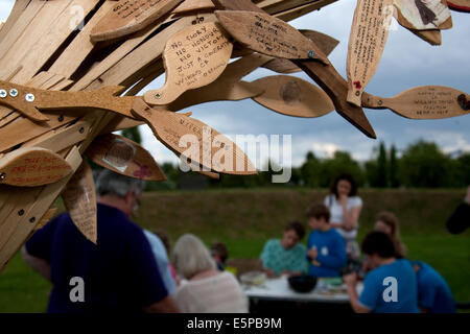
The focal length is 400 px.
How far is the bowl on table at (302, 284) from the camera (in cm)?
361.5
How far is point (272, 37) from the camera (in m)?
0.890
